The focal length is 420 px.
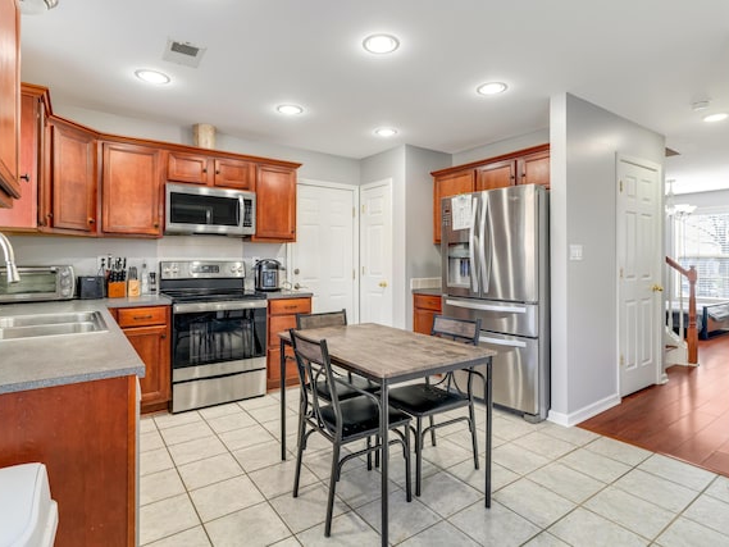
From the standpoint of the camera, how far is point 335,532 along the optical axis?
6.22ft

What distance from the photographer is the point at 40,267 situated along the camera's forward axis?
3282 mm

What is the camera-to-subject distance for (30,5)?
1945 mm

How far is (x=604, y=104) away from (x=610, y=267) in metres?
1.30

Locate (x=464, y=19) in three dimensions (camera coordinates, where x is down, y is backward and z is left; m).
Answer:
(-1.32, -2.19, -0.52)

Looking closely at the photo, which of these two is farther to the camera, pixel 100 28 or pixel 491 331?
pixel 491 331

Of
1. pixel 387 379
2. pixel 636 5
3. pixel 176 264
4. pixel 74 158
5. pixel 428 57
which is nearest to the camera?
pixel 387 379

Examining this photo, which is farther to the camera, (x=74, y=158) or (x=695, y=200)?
(x=695, y=200)

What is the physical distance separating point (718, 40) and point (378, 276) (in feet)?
10.9

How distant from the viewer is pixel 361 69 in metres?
2.75

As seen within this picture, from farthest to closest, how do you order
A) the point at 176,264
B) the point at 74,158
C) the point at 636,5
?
the point at 176,264, the point at 74,158, the point at 636,5

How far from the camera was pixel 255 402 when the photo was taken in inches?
144

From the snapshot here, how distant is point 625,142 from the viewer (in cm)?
361

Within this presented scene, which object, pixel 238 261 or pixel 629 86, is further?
pixel 238 261

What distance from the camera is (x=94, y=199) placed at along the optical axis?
3.33m

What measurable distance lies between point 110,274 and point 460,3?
129 inches

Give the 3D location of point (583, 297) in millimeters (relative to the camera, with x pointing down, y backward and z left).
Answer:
(187, -3229, -1691)

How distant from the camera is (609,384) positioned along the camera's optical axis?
3.48 metres

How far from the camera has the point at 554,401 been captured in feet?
10.5

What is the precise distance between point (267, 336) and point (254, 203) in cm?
124

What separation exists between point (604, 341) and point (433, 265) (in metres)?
1.87

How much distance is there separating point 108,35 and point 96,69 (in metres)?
0.52

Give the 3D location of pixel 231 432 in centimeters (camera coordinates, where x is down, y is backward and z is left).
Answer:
(113, -303, 95)
